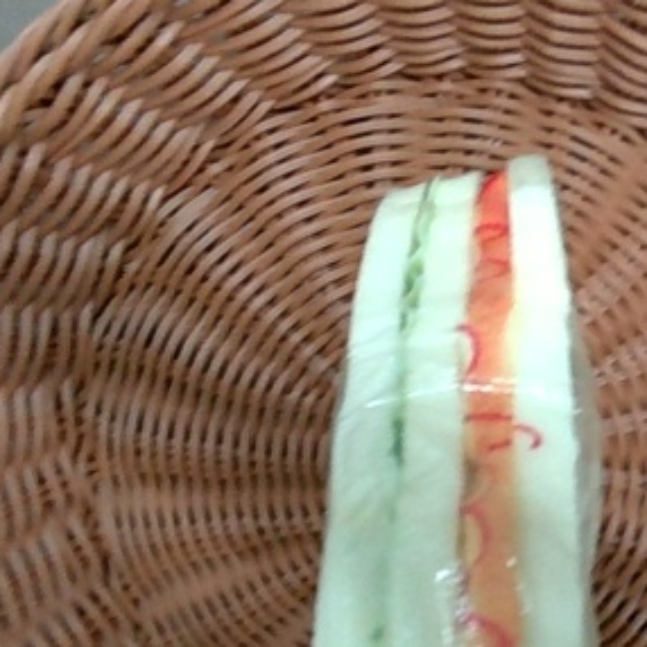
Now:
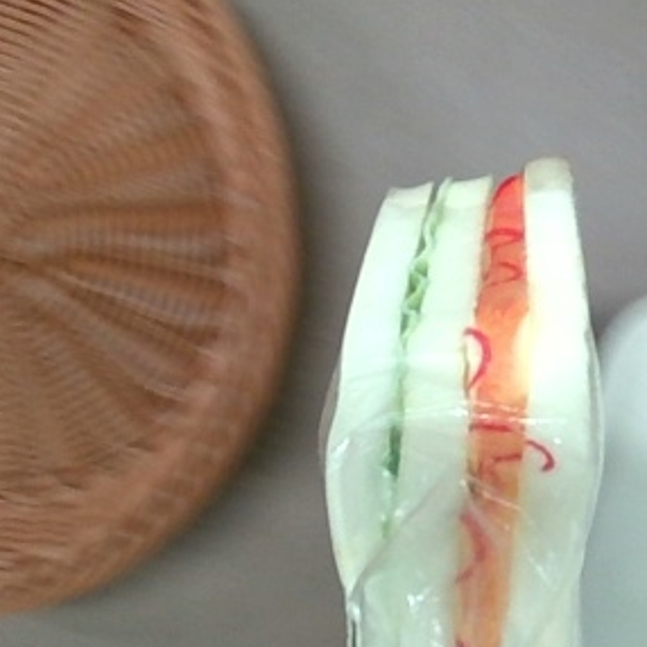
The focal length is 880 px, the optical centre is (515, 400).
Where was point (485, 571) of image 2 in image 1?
moved
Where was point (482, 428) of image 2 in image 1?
moved
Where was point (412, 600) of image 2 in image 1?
moved
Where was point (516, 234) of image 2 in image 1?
moved
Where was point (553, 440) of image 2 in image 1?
moved
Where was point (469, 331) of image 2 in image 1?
moved
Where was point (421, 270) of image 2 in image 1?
moved
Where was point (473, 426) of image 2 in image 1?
moved
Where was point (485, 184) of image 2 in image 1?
moved
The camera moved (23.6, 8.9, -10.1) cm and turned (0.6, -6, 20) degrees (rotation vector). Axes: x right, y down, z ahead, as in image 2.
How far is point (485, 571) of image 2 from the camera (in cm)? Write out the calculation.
Same point in image 1: it moved, so can't triangulate
Estimated depth ≈ 15.0 cm
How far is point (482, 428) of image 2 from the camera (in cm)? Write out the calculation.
Same point in image 1: it moved, so can't triangulate
Estimated depth ≈ 16.3 cm
